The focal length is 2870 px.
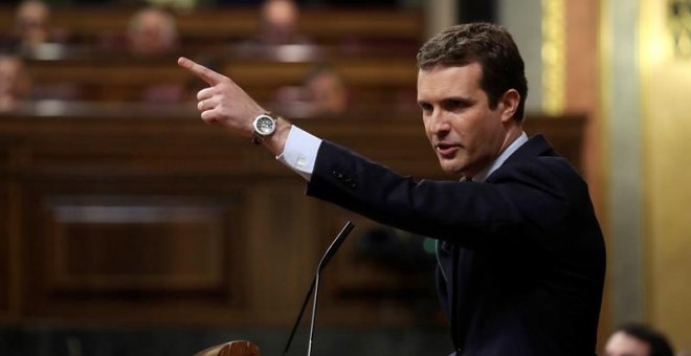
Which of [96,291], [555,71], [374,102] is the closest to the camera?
[96,291]

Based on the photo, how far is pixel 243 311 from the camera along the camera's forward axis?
13531 mm

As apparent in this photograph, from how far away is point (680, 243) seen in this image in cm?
1521

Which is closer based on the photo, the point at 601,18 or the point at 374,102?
the point at 601,18

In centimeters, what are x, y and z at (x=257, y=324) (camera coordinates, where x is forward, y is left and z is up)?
(1344, 41, -68)

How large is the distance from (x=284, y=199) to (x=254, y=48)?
5.62m

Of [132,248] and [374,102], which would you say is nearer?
[132,248]

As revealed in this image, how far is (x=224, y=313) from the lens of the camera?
44.4 feet

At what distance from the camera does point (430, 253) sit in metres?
13.5

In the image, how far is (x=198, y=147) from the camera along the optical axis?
13922 mm

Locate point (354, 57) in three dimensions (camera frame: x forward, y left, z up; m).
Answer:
(20.30, -0.06, 0.85)

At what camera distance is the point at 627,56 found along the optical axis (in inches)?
607

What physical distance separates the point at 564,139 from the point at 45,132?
8.33ft

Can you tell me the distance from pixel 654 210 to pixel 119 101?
4717mm

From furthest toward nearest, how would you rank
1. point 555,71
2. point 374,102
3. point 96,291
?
point 374,102, point 555,71, point 96,291

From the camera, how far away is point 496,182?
5340 mm

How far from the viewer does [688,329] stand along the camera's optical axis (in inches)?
583

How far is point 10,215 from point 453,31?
8.21 m

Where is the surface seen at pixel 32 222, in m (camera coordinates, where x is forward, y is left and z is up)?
(13.56, 1.48, -0.21)

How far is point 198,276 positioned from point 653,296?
2.74 m

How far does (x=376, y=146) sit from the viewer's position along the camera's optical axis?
13992 mm

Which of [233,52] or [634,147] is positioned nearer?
[634,147]

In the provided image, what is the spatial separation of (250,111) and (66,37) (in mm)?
17707
